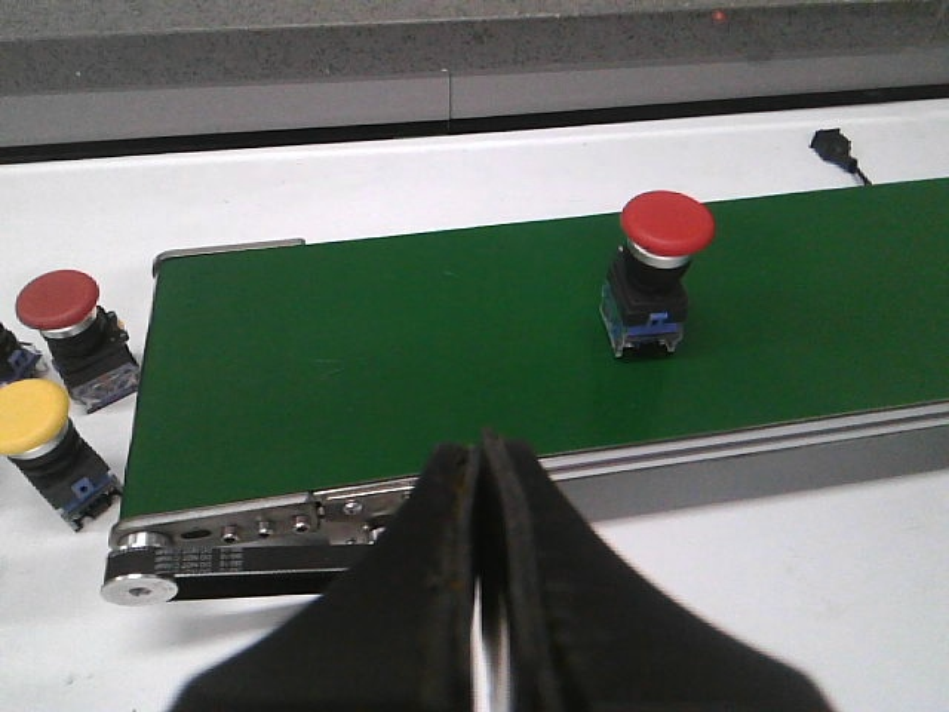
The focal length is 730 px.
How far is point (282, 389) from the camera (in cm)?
33.6
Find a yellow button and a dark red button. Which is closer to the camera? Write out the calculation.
Yellow button: at (34, 407), depth ~ 32.0 cm
Dark red button: at (61, 297), depth ~ 36.1 cm
Compare the depths: 32.0 < 36.1
Closer: yellow button
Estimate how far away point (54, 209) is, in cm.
50.7
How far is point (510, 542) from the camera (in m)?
0.087
